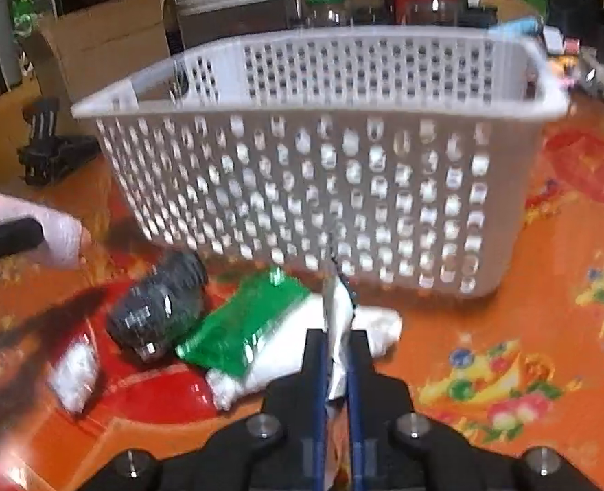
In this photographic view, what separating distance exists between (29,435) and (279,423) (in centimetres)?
21.3

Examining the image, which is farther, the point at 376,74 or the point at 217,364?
the point at 376,74

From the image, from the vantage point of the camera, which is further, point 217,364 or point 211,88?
point 211,88

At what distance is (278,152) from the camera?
204 millimetres

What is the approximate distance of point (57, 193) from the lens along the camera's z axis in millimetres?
459

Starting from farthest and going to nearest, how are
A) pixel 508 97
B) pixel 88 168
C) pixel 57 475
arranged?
1. pixel 88 168
2. pixel 508 97
3. pixel 57 475

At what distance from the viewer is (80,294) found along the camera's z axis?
11.78 inches

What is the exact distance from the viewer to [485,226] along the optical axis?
0.191 metres

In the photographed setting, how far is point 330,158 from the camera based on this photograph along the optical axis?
19.7cm

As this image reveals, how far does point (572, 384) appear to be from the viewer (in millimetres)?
178

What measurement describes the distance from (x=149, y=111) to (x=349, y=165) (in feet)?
0.384

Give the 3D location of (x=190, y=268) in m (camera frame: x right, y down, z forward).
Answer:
(-0.066, 0.014, 0.244)

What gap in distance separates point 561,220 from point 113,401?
0.338 meters

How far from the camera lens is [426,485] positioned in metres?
0.067

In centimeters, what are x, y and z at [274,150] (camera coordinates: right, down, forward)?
(-1.4, -4.6, 20.3)

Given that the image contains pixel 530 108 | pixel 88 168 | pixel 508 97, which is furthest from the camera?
pixel 88 168

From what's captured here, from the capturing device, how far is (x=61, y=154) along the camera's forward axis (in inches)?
18.75

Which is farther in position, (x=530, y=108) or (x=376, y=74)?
(x=376, y=74)

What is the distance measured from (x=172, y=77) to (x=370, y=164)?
0.793ft

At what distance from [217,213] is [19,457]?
0.198 meters

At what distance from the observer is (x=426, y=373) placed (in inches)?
8.10

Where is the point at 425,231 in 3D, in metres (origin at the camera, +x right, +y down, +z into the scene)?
(0.062, -0.007, 0.206)

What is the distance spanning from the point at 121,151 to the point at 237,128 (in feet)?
0.333
